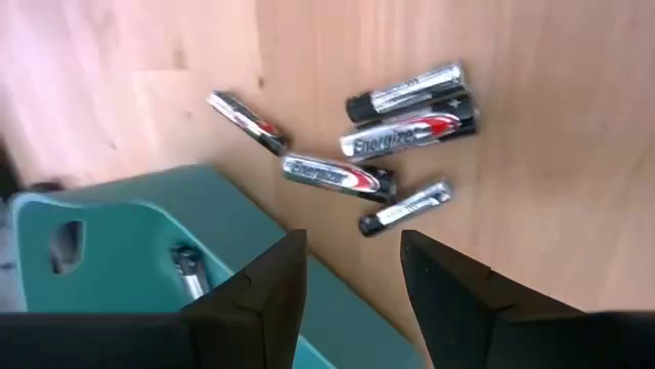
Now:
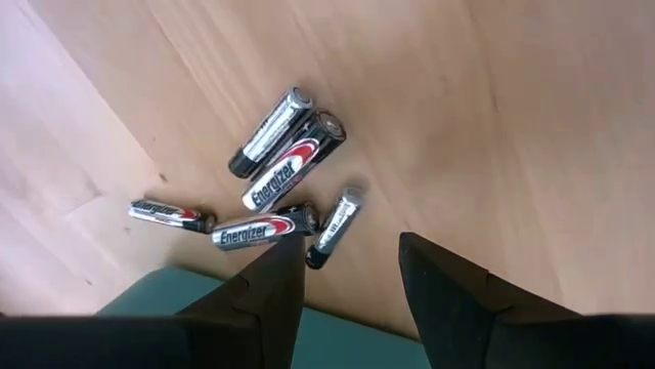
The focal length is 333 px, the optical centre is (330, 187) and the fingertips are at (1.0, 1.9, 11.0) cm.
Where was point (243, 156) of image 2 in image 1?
[368, 101]
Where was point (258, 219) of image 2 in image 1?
[342, 166]
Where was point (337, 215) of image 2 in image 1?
[418, 196]
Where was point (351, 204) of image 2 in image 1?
[443, 193]
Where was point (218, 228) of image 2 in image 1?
[293, 155]
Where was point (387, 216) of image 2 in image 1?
[460, 221]
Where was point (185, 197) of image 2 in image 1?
[271, 110]
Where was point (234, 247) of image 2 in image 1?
[299, 180]
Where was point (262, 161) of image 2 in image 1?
[384, 114]
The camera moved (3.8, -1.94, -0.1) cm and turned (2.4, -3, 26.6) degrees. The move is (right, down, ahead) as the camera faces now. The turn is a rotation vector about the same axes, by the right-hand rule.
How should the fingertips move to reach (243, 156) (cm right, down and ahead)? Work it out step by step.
Same point in image 1: (368, 101)
Lens distortion: small
With the camera's turn undone = (368, 101) rotated by (-2.4, 3, -26.6) degrees = (345, 103)
Parallax in x = 345 − 243 = 102 px
Pixels from centre = 345 − 330 = 15 px
Depth = (focal length × move right − pixels from centre × move ahead) / parallax = (333 × 3.8 − 15 × (-0.1)) / 102 = (1265.4 − (-1.5)) / 102 = 1266.9 / 102 = 12.4 cm
Right of the camera = (x − centre x) × depth / focal length = (243 − 330) × 12.4 / 333 = -3.2 cm
Down from the camera = (y − centre y) × depth / focal length = (156 − 187) × 12.4 / 333 = -1.2 cm
From the fingertips = (right, down, depth) − fingertips = (-3.2, -1.2, 12.4) − (1.0, 1.9, 11.0) = (-4.2, -3.1, 1.4) cm
Between the fingers? no
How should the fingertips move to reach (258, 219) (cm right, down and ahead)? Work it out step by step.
Same point in image 1: (342, 166)
Lens distortion: small
With the camera's turn undone = (342, 166) rotated by (-2.4, 3, -26.6) degrees = (351, 172)
Parallax in x = 351 − 258 = 93 px
Pixels from centre = 351 − 330 = 21 px
Depth = (focal length × move right − pixels from centre × move ahead) / parallax = (333 × 3.8 − 21 × (-0.1)) / 93 = (1265.4 − (-2.1)) / 93 = 1267.5 / 93 = 13.6 cm
Right of the camera = (x − centre x) × depth / focal length = (258 − 330) × 13.6 / 333 = -2.9 cm
Down from the camera = (y − centre y) × depth / focal length = (219 − 187) × 13.6 / 333 = 1.3 cm
From the fingertips = (right, down, depth) − fingertips = (-2.9, 1.3, 13.6) − (1.0, 1.9, 11.0) = (-3.9, -0.6, 2.6) cm
Between the fingers? no
